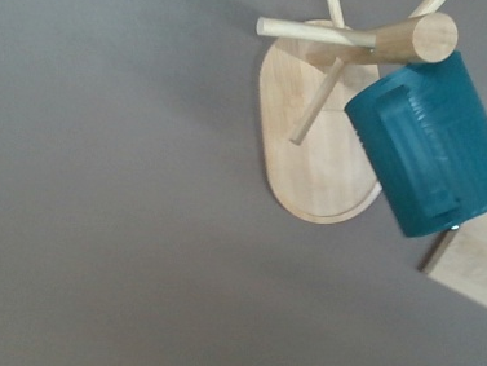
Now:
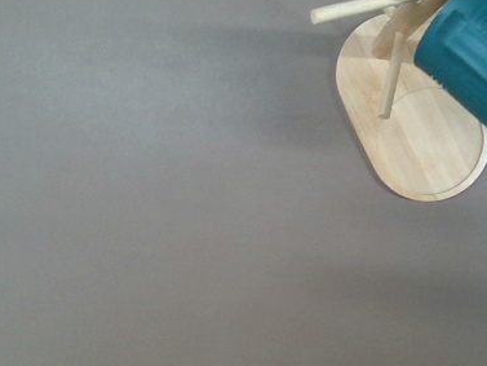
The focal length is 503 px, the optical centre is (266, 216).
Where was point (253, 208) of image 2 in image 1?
[130, 169]
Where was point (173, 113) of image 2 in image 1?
[72, 33]
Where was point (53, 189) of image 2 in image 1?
out of view
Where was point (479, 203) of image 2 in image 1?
[351, 237]
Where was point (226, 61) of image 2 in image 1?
out of view
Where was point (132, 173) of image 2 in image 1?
[1, 83]
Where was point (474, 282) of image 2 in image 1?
[321, 306]
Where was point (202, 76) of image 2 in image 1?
[118, 5]
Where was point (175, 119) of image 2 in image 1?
[71, 41]
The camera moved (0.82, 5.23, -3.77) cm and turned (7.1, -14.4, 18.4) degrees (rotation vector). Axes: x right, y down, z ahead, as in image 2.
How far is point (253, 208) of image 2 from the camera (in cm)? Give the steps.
Same point in image 1: (130, 169)
Lens distortion: small
Corrected for the turn = (130, 169) rotated by (-7.1, 14.4, -18.4) degrees = (260, 255)
Shift in y = 255 − 208 = 47 px
Pixels from centre = 255 − 216 = 39 px
Depth = (focal length × move down − pixels from centre × move ahead) ÷ shift = (503 × 5.23 − 39 × (-3.77)) ÷ 47 = (2630.69 − (-147.03)) ÷ 47 = 2777.72 ÷ 47 = 59.1 cm
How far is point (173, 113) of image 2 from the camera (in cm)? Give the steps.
Same point in image 1: (72, 33)
Lens distortion: small
Corrected for the turn = (72, 33) rotated by (-7.1, 14.4, -18.4) degrees = (176, 154)
Shift in y = 154 − 113 = 41 px
Pixels from centre = 154 − 216 = -62 px
Depth = (focal length × move down − pixels from centre × move ahead) ÷ shift = (503 × 5.23 − (-62) × (-3.77)) ÷ 41 = (2630.69 − 233.74) ÷ 41 = 2396.95 ÷ 41 = 58.5 cm
